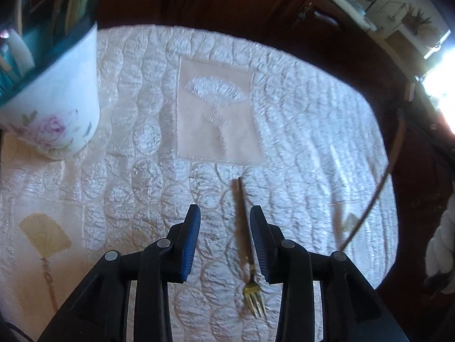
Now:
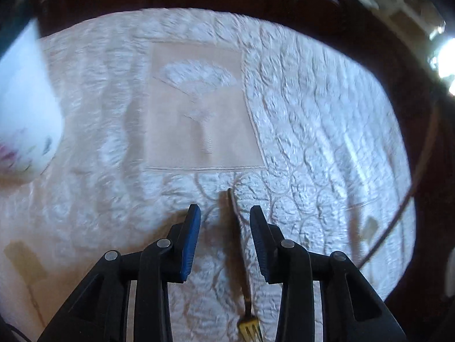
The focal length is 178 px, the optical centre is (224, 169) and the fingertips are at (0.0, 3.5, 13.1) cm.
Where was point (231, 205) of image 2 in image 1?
[240, 189]
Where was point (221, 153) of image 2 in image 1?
[233, 151]
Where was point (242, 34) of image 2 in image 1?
[253, 59]
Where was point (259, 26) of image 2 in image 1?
[266, 53]
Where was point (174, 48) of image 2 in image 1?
[199, 66]
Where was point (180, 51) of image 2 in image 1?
[203, 69]
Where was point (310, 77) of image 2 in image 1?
[304, 97]
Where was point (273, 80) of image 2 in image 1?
[274, 98]
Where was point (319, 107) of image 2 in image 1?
[310, 122]
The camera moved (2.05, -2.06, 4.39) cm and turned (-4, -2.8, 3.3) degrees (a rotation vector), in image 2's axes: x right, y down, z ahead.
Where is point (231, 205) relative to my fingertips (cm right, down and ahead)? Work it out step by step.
Same point in image 1: (240, 189)
Lens distortion: small
With the camera's turn undone = (240, 189) rotated by (4, 2.8, -3.3) degrees = (249, 175)
Disparity in y = 175 - 205 = -30 px
Pixels from centre = 175 - 169 = 6 px
Depth = (focal length × move down - pixels from centre × move ahead) / disparity = (178 × (-2.06) - 6 × 4.39) / (-30) = (-366.68 - 26.34) / (-30) = -393.02 / (-30) = 13.1 cm
Right of the camera = (x - centre x) × depth / focal length = (231 - 224) × 13.1 / 178 = 0.5 cm
Down from the camera = (y - centre y) × depth / focal length = (205 - 169) × 13.1 / 178 = 2.6 cm
From the fingertips = (right, down, depth) - fingertips = (0.5, 2.6, 13.1) - (0.0, 3.5, 13.1) = (0.5, -0.9, 0.0) cm
Would closing now pinch that exact spot? yes
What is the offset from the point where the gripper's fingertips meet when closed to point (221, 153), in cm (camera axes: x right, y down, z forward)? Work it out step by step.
Same point in image 1: (233, 151)
Lens distortion: small
With the camera's turn undone = (233, 151) rotated by (4, 2.8, -3.3) degrees = (240, 138)
Disparity in x = 240 - 221 = 19 px
Pixels from centre = 240 - 224 = 16 px
Depth = (focal length × move right - pixels from centre × move ahead) / disparity = (178 × 2.05 - 16 × 4.39) / 19 = (364.9 - 70.24) / 19 = 294.66 / 19 = 15.5 cm
Right of the camera = (x - centre x) × depth / focal length = (221 - 224) × 15.5 / 178 = -0.3 cm
Down from the camera = (y - centre y) × depth / focal length = (153 - 169) × 15.5 / 178 = -1.4 cm
From the fingertips = (right, down, depth) - fingertips = (-0.3, -1.4, 15.5) - (0.0, 3.5, 13.1) = (-0.3, -4.9, 2.4) cm
Would closing now pinch that exact spot? no
